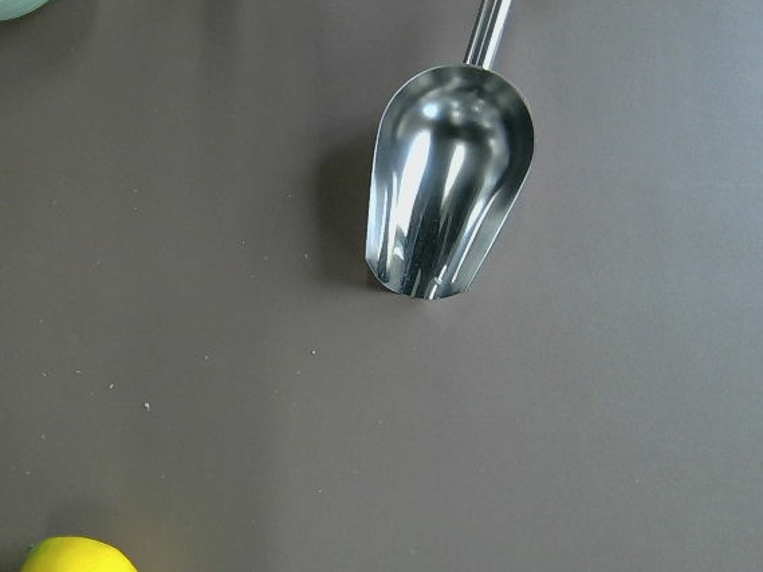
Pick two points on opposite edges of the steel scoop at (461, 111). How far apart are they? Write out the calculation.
Real span ≈ 8.7 cm
Edges: (390, 99), (532, 123)
Span in pixels = √((532 − 390)² + (123 − 99)²) = 144 px
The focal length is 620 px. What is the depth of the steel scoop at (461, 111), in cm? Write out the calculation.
Depth = focal length × real span ÷ span in pixels = 620 × 8.7 ÷ 144 = 37.5 cm
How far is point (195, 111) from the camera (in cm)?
43.1
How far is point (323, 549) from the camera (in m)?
0.386
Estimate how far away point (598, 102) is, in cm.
42.6
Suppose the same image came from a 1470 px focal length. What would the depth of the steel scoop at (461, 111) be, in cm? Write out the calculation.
Depth = focal length × real span ÷ span in pixels = 1470 × 8.7 ÷ 144 = 88.8 cm
